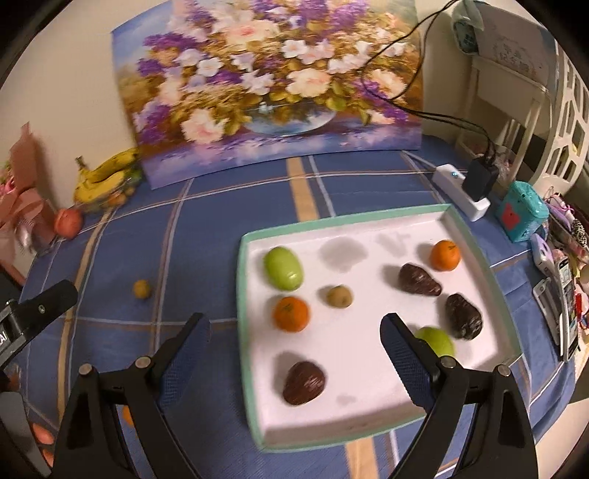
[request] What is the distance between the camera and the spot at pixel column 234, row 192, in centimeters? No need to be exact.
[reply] 35 centimeters.
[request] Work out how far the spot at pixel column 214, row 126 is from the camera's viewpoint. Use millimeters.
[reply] 344 millimeters.
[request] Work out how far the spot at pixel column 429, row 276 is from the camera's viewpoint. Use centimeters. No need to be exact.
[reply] 21 centimeters.
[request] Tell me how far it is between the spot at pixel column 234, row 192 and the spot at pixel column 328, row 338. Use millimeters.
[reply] 267 millimeters.
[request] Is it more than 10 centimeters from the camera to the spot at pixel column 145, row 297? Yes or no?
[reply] Yes.
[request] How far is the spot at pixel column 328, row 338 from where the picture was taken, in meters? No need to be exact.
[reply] 0.21 meters.
